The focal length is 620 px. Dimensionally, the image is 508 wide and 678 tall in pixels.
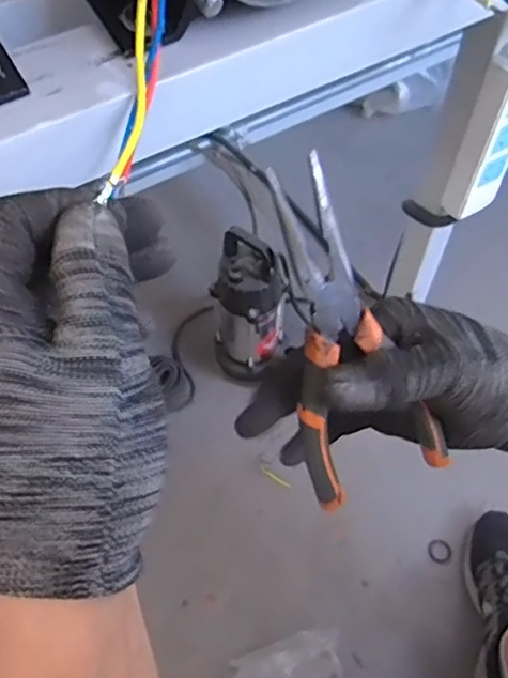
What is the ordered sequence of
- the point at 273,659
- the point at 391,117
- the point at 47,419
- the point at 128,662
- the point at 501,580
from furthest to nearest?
the point at 391,117 > the point at 501,580 > the point at 273,659 > the point at 128,662 > the point at 47,419

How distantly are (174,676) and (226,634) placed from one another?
84 mm

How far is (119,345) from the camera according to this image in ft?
0.624

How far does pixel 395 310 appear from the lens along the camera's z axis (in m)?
0.336

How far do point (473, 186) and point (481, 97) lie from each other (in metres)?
0.087

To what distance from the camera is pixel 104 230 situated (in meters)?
0.213

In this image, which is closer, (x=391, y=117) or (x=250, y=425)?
(x=250, y=425)

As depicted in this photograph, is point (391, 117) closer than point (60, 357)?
No

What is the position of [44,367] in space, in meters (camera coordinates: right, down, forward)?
(-0.063, 0.009, 0.183)

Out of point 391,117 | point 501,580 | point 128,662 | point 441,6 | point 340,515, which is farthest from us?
point 391,117

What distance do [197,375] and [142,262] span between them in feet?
2.632

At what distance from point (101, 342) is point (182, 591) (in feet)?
2.549

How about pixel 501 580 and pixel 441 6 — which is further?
pixel 501 580

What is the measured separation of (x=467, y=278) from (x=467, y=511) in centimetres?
44.4

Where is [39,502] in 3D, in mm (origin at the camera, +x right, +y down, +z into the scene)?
(-63, 48, 179)

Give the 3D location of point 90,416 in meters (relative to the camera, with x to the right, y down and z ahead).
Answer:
(-0.049, 0.023, 0.182)

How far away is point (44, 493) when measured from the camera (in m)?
0.178

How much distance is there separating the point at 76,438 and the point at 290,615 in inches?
29.82

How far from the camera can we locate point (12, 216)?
20.7 centimetres

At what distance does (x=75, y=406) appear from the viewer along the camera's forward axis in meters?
0.181

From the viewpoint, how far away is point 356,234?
1388 mm

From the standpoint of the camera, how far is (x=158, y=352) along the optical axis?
102.1 cm

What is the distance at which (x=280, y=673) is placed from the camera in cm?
68.3
